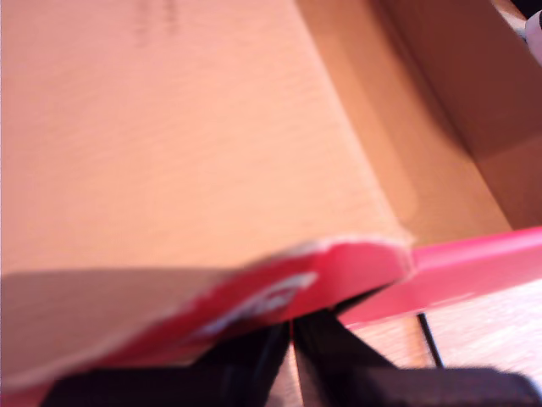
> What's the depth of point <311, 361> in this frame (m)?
Approximately 0.090 m.
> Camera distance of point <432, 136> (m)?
Approximately 0.280 m.
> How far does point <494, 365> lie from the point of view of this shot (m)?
Approximately 0.232 m.
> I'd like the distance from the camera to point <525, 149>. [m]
Approximately 0.237 m.
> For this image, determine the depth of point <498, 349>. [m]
Approximately 0.239 m.
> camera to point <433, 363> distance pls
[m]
Approximately 0.218 m.
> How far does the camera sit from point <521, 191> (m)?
Approximately 0.245 m.
